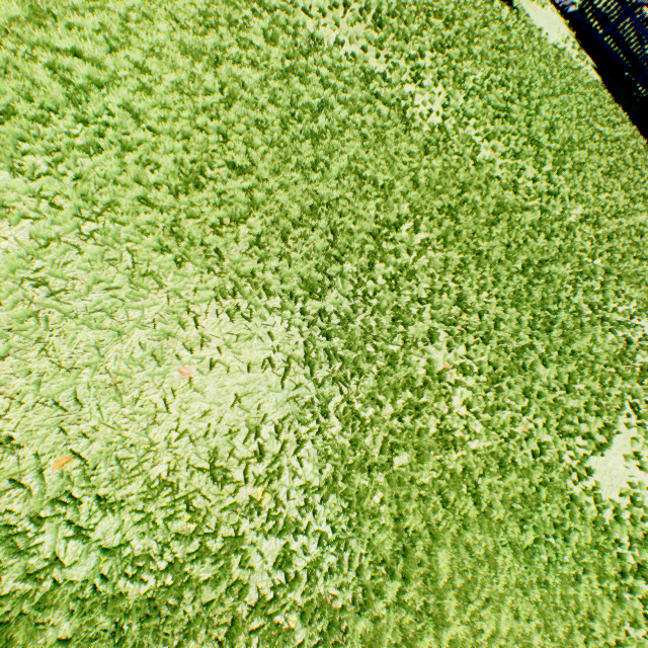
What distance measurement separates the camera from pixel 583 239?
5.64 m

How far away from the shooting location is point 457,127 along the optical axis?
486 centimetres

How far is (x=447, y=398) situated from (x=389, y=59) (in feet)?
15.4

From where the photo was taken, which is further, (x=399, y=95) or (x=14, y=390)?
(x=399, y=95)

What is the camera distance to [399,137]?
402 centimetres

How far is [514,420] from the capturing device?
10.9 ft

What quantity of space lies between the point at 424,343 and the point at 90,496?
270 centimetres

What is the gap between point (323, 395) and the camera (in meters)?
2.46

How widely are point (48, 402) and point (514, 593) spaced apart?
3640 mm

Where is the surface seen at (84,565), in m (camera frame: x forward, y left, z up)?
(1.58, 1.17, -1.18)

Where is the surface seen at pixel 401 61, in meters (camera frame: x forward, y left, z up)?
(4.79, -1.15, 3.89)

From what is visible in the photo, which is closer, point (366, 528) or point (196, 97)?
point (366, 528)

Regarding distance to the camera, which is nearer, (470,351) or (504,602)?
(504,602)

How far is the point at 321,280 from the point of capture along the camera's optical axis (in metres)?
2.74

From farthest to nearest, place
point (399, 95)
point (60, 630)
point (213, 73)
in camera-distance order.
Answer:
point (399, 95)
point (213, 73)
point (60, 630)

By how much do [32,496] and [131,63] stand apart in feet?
10.3

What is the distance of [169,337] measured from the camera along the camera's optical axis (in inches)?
84.0

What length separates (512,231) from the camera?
14.9 ft

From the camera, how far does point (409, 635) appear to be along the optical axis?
2133mm

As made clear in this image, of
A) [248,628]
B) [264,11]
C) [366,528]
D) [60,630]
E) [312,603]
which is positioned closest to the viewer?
[60,630]

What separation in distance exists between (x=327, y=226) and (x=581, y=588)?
4.05 m

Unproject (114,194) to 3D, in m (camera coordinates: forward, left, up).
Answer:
(2.22, 1.43, 0.88)

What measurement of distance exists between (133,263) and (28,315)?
0.62 metres
